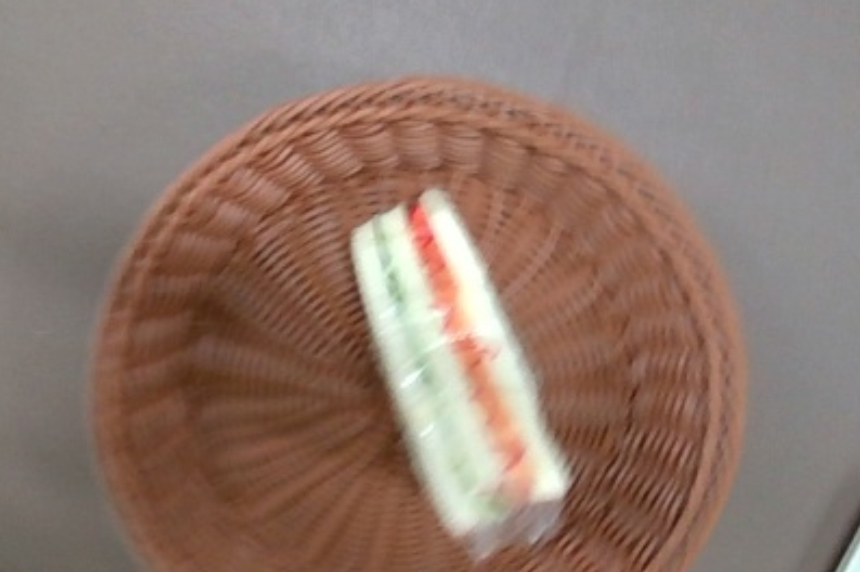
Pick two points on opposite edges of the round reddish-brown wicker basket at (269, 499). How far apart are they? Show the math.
Actual size ~ 28.9 cm
Edge pixels: (120, 514), (713, 259)
Apparent size = sqrt((713 - 120)**2 + (514 - 259)**2) = 646 px
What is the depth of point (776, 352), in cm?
41.5
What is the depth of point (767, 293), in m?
0.409
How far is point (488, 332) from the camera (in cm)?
33.6
